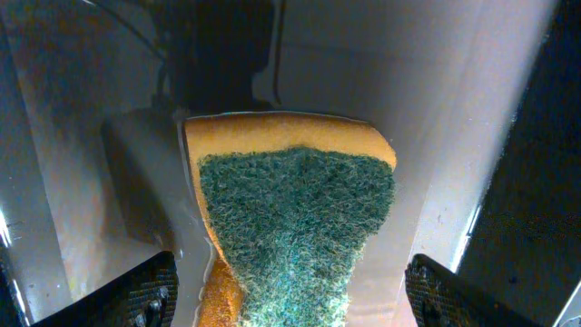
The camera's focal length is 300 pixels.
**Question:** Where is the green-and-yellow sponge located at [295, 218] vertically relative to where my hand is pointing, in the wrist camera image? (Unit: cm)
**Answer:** up 2.3

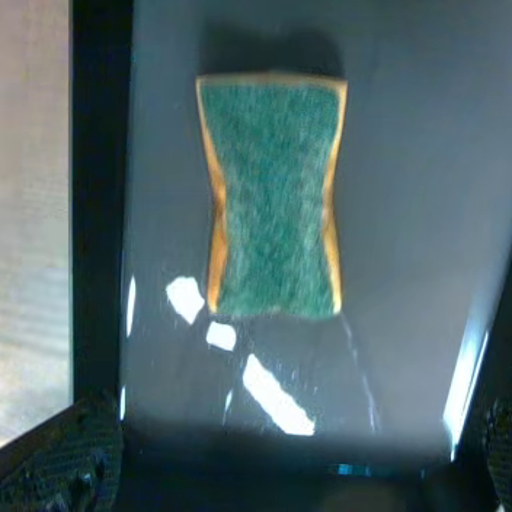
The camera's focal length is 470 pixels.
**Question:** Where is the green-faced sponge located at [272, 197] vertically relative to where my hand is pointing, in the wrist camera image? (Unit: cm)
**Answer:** up 1.3

